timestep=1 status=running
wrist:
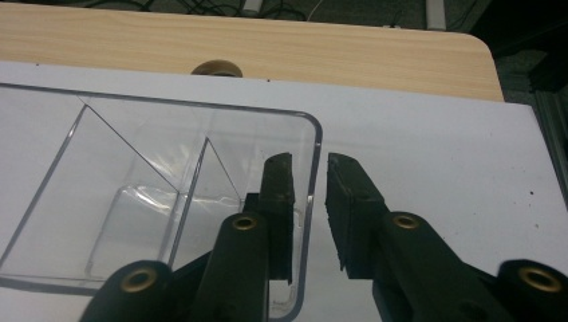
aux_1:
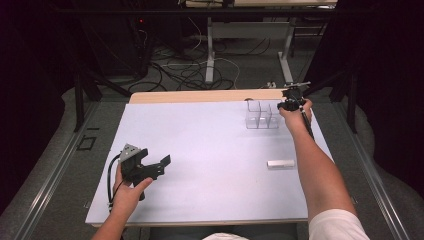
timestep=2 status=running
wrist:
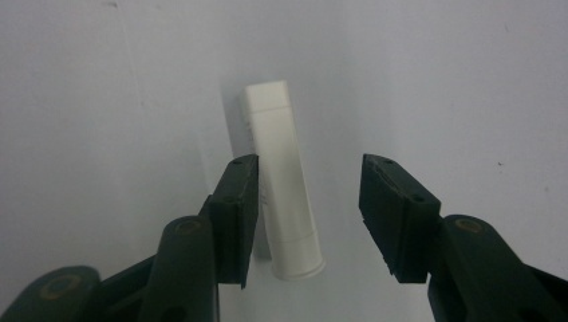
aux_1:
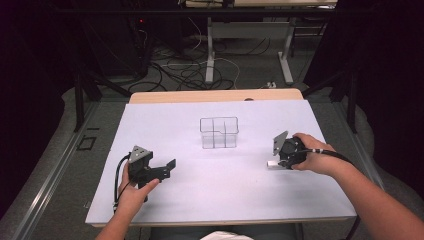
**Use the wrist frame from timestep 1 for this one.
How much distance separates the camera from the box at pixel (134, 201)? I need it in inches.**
Looks like 7.5 in.

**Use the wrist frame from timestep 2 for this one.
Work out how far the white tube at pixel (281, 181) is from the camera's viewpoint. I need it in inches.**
That's 5.1 in.

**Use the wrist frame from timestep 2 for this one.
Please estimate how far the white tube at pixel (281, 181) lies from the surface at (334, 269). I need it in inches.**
The distance is about 2.8 in.

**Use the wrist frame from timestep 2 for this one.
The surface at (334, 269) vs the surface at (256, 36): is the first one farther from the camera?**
yes

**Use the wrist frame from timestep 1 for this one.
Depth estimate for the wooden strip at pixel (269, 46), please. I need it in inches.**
11.1 in.

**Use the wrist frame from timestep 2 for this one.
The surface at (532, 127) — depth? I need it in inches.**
Approximately 7.9 in.

